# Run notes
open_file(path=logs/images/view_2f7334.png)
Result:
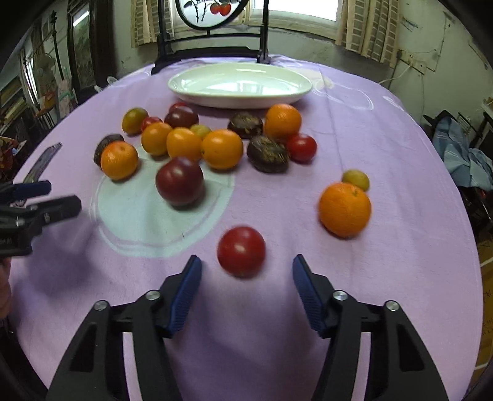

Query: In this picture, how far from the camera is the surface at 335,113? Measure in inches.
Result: approximately 10.2 in
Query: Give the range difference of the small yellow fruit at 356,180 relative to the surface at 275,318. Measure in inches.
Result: approximately 1.8 in
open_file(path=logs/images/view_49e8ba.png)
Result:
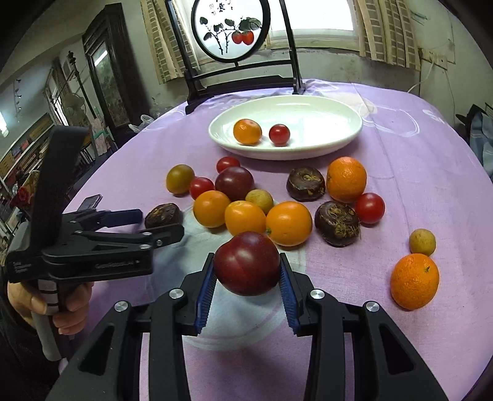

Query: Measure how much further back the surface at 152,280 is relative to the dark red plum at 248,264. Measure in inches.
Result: approximately 2.6 in
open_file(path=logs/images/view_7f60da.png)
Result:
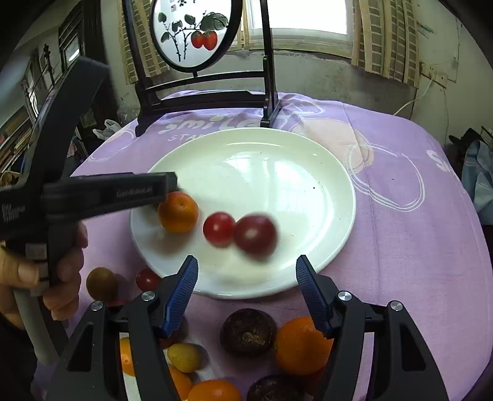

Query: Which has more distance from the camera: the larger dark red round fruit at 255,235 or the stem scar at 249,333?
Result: the larger dark red round fruit
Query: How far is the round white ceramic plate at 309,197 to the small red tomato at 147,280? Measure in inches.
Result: approximately 7.6 in
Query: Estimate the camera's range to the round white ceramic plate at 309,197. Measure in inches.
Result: approximately 8.4 in
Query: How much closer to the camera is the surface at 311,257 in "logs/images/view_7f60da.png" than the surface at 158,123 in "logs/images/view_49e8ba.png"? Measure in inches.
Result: 13.9 in
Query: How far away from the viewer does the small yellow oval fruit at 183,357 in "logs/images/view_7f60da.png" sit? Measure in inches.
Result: approximately 4.1 in
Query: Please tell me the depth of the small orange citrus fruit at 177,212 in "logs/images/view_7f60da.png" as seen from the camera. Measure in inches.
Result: approximately 7.0 in
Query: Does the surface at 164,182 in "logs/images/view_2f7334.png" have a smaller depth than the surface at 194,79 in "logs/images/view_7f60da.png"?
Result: yep
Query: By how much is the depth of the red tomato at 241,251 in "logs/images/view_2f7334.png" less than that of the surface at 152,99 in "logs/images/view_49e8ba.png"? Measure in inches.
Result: 48.3 in
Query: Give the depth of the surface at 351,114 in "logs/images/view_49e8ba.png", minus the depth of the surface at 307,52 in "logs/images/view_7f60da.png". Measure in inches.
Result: -14.9 in
